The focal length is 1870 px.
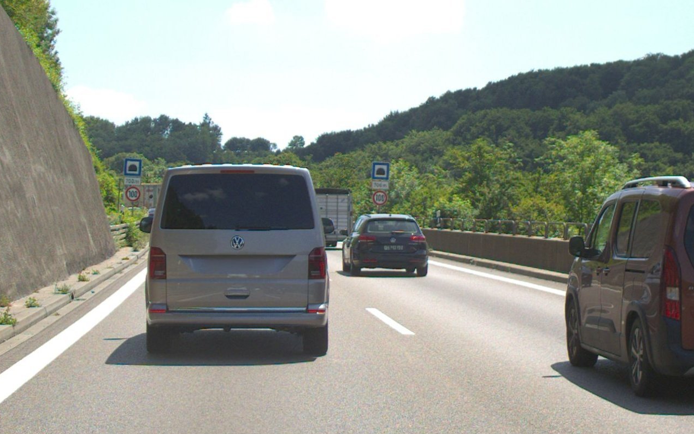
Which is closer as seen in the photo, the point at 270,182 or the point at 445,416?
the point at 445,416

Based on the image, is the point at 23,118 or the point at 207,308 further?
the point at 23,118

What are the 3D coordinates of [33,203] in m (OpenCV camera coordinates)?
(-5.23, -0.22, 31.09)

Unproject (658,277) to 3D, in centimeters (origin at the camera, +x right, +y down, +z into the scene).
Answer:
(256, 49, 1548)

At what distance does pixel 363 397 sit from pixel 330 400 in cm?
48

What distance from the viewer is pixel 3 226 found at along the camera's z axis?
26690mm

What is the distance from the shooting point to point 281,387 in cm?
1603

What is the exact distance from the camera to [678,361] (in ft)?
48.1

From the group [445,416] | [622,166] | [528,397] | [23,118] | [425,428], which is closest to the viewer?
[425,428]

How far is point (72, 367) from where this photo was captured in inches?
693

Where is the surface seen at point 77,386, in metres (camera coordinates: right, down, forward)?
(-2.31, 1.44, 15.97)

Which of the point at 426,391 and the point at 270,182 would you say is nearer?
the point at 426,391

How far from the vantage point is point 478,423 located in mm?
13630

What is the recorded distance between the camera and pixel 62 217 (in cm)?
3584

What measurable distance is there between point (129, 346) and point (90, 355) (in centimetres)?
101

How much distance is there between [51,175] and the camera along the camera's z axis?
35888 mm

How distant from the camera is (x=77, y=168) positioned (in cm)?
4245

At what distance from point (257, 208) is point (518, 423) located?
501 cm

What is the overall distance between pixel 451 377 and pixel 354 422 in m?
3.98

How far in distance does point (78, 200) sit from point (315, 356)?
72.6ft

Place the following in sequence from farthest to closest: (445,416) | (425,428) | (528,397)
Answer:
(528,397)
(445,416)
(425,428)

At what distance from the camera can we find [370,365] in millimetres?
18339

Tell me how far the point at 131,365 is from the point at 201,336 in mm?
810
